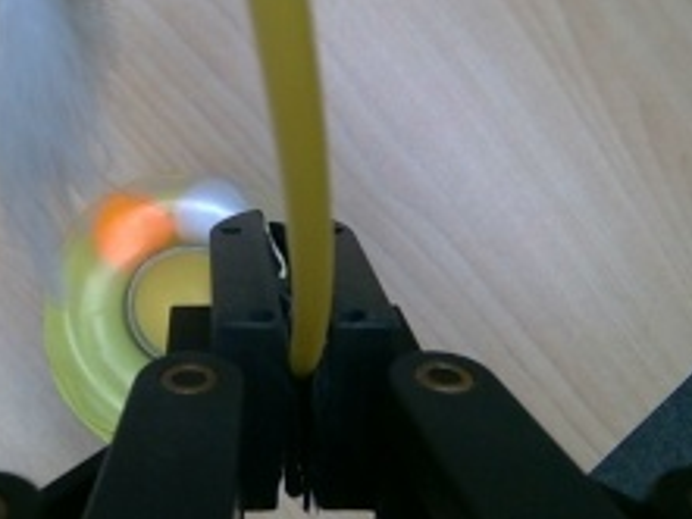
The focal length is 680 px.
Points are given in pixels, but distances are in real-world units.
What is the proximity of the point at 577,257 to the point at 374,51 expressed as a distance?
12.3cm

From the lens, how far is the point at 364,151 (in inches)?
11.09

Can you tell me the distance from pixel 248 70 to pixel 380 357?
0.21 m

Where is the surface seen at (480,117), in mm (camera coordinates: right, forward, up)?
(55, 297, 60)

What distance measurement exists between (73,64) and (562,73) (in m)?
0.20

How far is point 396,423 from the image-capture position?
0.247 feet

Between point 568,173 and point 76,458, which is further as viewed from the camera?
point 568,173

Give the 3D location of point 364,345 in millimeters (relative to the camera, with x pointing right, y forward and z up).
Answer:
(2, 82, -10)

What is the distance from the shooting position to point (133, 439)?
0.06 meters

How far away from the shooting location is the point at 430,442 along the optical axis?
0.220ft

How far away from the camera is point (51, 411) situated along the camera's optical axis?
0.25 m

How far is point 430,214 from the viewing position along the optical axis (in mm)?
290

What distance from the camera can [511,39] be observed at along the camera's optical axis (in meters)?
0.30

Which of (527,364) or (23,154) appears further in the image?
(527,364)

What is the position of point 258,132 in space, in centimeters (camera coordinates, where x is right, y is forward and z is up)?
(-3.5, 26.9, 5.1)

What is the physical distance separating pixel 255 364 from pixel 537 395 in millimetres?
245

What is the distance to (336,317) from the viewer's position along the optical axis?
0.08 metres

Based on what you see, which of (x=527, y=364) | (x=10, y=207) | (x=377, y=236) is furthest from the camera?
(x=527, y=364)

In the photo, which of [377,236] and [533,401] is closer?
[377,236]

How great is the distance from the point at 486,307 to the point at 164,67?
16.4 cm

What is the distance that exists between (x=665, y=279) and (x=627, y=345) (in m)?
0.03

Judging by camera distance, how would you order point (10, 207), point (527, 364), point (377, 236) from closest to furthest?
point (10, 207) < point (377, 236) < point (527, 364)

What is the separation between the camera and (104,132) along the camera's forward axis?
25.1 cm
